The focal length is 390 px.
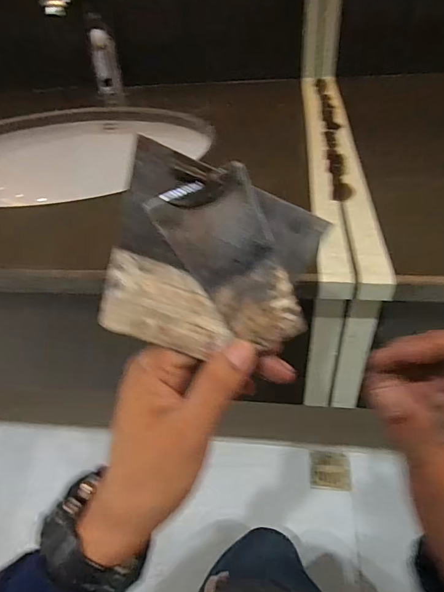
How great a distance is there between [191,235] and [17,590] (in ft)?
0.761

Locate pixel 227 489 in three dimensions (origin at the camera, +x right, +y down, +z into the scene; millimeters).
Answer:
(14, 464, 936)

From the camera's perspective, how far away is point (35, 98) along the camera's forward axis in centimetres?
123.1

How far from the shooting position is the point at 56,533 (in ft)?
0.745

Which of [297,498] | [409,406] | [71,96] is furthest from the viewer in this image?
[71,96]

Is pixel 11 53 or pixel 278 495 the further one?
pixel 11 53

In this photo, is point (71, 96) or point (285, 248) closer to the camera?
point (285, 248)

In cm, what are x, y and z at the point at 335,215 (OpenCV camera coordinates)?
(10.6, -7.5, 36.1)

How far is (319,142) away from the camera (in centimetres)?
49.3

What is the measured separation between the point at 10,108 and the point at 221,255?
4.318 feet

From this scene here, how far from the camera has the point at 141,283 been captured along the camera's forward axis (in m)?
0.211

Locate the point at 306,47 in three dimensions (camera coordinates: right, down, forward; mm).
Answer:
(150, -442, 687)

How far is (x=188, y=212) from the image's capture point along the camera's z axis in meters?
0.206

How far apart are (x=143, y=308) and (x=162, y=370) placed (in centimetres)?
3.7

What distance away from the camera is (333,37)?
26.50 inches

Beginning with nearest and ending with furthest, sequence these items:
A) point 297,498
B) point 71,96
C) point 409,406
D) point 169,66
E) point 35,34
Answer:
point 409,406, point 169,66, point 297,498, point 35,34, point 71,96

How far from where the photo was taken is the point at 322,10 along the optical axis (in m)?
0.650

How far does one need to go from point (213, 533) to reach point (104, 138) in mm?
889

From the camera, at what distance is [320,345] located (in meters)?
0.373

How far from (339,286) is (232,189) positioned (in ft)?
0.450

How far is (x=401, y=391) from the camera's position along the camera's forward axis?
0.596ft

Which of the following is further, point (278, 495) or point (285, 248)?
point (278, 495)

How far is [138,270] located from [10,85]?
4.216ft
